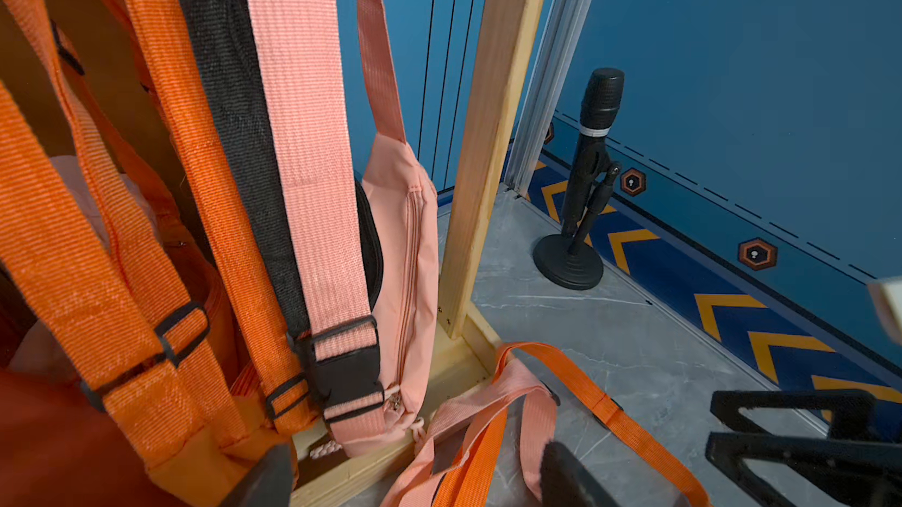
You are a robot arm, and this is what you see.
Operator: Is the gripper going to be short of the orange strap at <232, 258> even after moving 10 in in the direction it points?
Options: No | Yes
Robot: No
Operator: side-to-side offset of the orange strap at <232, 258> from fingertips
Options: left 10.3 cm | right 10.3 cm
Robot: left 10.3 cm
